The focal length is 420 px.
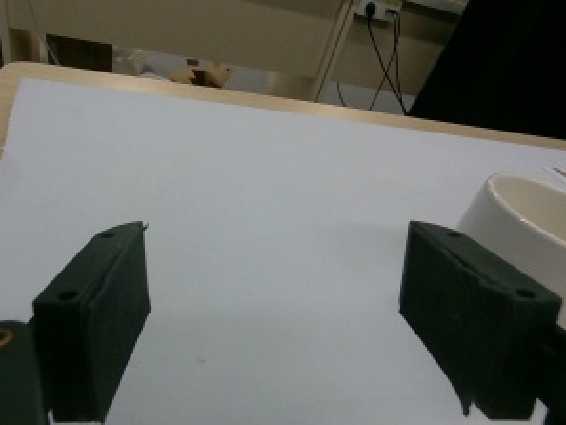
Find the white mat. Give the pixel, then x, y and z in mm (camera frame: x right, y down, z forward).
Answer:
(241,182), at (-28, -20, 272)

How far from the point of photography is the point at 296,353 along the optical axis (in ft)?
0.580

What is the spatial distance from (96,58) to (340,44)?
0.944 m

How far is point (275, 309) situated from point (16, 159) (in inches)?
6.81

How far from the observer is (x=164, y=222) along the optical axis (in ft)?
0.723

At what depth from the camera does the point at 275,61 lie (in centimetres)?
162.2

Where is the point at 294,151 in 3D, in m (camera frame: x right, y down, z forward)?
(0.008, -0.048, 0.328)

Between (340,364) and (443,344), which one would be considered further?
(340,364)

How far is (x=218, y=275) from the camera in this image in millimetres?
200

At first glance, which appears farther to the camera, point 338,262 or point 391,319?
point 338,262

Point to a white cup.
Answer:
(549,227)

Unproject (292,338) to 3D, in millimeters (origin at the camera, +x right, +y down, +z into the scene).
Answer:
(4, 56, 182)

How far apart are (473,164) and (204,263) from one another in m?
0.308

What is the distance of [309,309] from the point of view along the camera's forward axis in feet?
0.653

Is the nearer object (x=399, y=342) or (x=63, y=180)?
(x=399, y=342)

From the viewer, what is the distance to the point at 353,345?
0.621ft

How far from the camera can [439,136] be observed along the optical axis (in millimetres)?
450

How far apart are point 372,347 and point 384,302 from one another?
1.29 inches

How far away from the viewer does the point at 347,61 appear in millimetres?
1701
